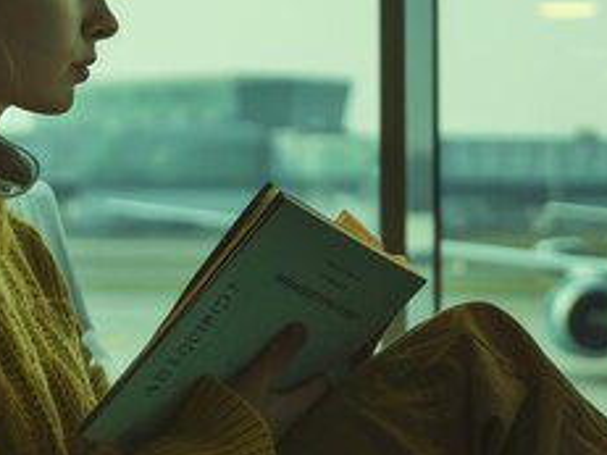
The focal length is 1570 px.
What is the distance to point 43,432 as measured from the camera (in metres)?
1.19

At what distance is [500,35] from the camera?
6957 mm

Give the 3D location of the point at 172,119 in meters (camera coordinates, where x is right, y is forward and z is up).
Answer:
(-1.39, 16.46, 1.14)

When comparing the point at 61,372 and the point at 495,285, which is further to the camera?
the point at 495,285

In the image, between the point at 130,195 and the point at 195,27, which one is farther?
the point at 130,195

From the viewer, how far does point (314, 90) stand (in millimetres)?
3724

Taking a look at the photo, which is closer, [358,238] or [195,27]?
[358,238]

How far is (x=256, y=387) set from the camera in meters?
1.19

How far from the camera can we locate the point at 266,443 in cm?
115

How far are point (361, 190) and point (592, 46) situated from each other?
8170mm

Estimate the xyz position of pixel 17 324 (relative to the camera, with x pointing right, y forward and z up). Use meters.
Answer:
(-0.22, 1.22, -0.08)

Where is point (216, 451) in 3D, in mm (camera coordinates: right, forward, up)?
(-63, 1135, -161)

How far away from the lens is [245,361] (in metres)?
1.20

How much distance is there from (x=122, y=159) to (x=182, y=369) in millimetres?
16022

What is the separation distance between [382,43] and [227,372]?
53.5 inches

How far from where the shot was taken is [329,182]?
39.0 ft

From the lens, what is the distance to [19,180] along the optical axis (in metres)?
1.38

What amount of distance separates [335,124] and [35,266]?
157 centimetres

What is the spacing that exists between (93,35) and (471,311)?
1.32 ft

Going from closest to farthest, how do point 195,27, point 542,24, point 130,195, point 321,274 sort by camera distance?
point 321,274 → point 195,27 → point 542,24 → point 130,195

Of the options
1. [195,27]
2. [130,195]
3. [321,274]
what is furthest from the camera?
[130,195]

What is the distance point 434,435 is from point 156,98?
1538cm

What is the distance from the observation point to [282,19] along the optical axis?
516 centimetres
